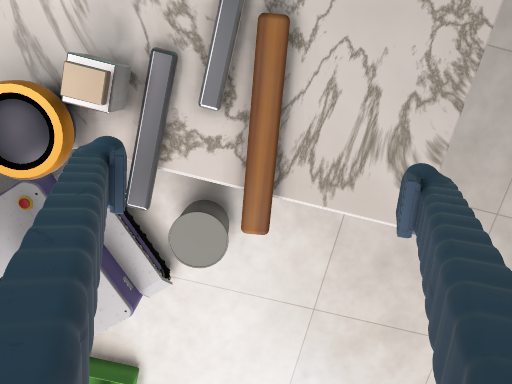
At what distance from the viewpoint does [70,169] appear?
22.2 centimetres

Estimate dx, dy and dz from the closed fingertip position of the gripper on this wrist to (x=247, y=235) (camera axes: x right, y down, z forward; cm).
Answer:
(-3.8, 17.3, 130.0)

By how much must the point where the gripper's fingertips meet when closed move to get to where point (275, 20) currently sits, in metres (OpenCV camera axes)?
(0.018, -0.201, 0.209)

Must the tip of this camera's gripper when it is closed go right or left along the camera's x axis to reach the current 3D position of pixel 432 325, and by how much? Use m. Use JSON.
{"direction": "right", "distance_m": 0.056}

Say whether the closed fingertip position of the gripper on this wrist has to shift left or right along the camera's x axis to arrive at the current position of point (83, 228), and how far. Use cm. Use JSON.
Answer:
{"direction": "left", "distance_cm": 6.4}

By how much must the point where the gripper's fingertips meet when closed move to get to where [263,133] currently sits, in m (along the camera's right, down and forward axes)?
(0.005, -0.069, 0.245)

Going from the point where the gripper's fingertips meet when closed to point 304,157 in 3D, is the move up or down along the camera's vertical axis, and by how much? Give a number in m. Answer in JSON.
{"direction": "up", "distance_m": 0.040}

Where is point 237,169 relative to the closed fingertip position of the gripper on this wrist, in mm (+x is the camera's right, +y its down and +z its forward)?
(-31, -24, 283)

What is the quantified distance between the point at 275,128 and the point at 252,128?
1.18 inches

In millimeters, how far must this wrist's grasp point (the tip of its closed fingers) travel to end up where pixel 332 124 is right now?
295

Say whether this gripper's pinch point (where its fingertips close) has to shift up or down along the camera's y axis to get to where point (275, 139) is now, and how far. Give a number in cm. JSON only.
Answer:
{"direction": "up", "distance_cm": 6.1}

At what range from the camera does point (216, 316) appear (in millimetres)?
1696

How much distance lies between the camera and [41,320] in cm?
9.2

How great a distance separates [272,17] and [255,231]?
277 millimetres

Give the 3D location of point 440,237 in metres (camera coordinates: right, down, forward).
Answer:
(0.076, 0.019, 0.173)

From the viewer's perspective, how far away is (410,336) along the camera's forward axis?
1.709m

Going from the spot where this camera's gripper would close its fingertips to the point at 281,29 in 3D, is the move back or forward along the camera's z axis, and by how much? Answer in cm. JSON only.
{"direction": "forward", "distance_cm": 21.2}

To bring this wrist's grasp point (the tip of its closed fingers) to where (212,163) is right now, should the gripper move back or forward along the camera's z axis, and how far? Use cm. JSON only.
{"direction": "forward", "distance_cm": 28.1}

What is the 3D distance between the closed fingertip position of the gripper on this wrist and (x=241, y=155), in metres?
0.282

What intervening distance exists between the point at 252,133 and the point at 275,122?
0.108 feet
